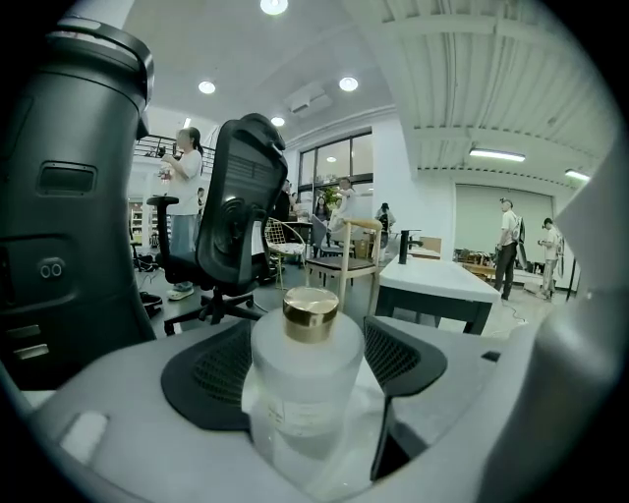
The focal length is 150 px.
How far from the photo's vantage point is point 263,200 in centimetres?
71.6

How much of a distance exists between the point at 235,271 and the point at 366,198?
484.4cm

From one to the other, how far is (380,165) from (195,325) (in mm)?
5167

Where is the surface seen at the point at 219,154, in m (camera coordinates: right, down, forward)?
(-0.322, -0.325, 0.408)

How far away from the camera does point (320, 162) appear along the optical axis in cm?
554.1

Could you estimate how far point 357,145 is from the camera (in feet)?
15.022

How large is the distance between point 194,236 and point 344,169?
17.381 ft

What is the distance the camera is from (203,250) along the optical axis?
0.474 metres

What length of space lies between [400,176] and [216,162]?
4.661m

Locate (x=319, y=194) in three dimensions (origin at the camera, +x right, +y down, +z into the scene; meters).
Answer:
(0.251, -2.207, 5.701)

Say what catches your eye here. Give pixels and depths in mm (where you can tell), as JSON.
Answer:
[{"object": "black office chair", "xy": [237, 220], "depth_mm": 602}, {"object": "bottle", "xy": [306, 389]}]

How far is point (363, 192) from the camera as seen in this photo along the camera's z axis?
4639 millimetres

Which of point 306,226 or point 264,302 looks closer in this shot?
point 264,302

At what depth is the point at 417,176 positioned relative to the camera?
3423mm

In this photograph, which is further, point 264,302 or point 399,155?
point 399,155

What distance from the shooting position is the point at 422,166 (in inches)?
125.82

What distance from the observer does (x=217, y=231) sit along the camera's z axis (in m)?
0.530

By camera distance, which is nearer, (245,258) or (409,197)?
(245,258)
